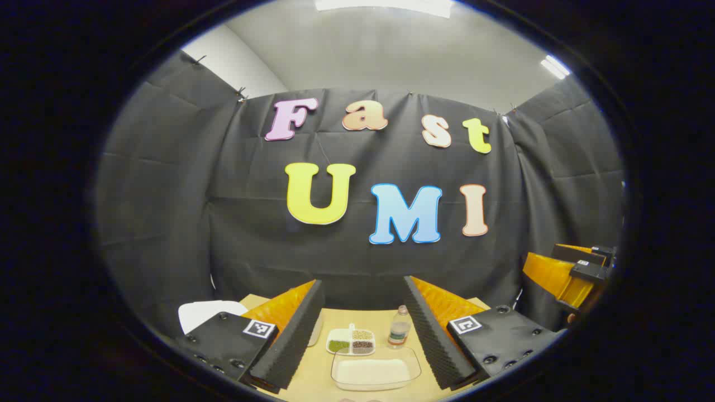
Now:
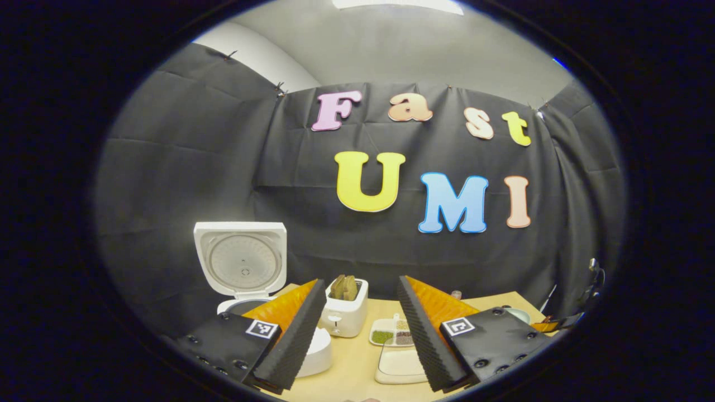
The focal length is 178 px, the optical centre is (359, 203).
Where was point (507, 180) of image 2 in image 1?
[463, 188]
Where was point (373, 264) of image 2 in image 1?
[326, 275]
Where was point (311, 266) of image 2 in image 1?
[266, 278]
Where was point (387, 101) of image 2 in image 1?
[343, 109]
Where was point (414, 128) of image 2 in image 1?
[367, 137]
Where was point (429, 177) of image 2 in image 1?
[380, 189]
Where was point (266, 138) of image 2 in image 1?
[223, 147]
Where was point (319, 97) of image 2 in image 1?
[276, 104]
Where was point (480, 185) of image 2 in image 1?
[433, 195]
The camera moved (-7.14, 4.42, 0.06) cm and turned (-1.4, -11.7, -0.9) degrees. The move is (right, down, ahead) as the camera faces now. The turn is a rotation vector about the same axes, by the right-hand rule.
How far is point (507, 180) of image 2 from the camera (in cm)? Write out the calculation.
In image 1: (463, 188)
Lens distortion: too large to triangulate
Depth by eye: about 67.9 cm
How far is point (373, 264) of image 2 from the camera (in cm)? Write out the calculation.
In image 1: (326, 275)
Lens distortion: too large to triangulate
Depth by eye: about 85.6 cm
